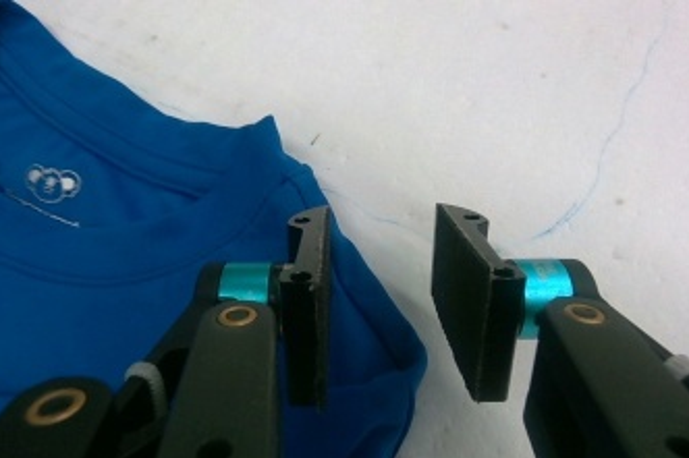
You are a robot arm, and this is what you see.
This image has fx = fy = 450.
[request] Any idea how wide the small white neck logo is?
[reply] 11 millimeters.
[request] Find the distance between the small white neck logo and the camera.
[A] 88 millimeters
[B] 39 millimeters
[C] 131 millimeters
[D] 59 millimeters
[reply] C
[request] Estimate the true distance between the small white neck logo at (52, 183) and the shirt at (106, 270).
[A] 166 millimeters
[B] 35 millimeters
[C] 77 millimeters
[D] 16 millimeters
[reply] B
